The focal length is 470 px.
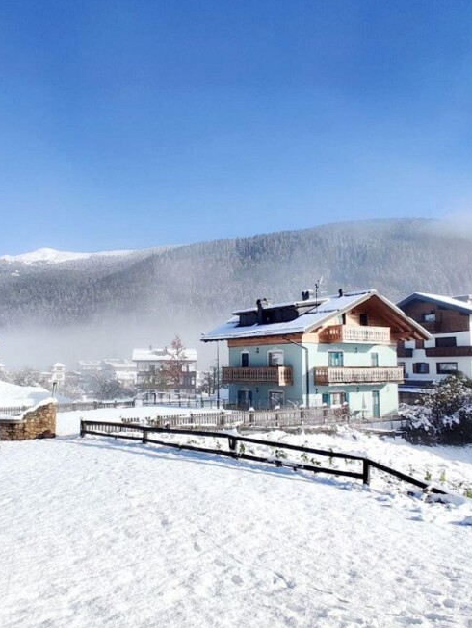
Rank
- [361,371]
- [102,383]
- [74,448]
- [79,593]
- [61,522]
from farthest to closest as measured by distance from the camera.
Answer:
1. [102,383]
2. [361,371]
3. [74,448]
4. [61,522]
5. [79,593]

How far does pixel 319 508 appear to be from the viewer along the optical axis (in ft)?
33.1

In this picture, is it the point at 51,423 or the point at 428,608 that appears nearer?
the point at 428,608

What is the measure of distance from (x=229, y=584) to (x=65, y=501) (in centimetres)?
537

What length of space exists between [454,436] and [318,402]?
9.33 meters

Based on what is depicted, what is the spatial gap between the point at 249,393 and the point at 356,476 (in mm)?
26400

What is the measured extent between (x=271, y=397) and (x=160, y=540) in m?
30.4

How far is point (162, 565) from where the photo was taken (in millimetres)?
6403

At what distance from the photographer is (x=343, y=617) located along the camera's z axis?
504 cm

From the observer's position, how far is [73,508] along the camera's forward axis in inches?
366

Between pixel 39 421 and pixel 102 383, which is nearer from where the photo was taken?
pixel 39 421

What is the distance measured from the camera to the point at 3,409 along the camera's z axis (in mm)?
32040

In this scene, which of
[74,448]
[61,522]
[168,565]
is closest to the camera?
[168,565]

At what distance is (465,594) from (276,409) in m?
27.0

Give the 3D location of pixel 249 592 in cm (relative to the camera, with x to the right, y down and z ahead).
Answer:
(16, 341, 561)

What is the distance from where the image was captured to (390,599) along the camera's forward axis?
18.4ft

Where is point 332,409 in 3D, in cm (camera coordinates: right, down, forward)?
(666, 689, 3334)

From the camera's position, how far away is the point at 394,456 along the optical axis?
26292 mm

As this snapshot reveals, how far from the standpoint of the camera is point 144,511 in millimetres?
9228

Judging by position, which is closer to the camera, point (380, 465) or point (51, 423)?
point (380, 465)

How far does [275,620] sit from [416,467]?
21.9 m

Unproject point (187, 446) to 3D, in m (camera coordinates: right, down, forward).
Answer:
(-1.73, 4.76, 16.33)

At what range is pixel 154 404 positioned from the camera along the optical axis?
137ft
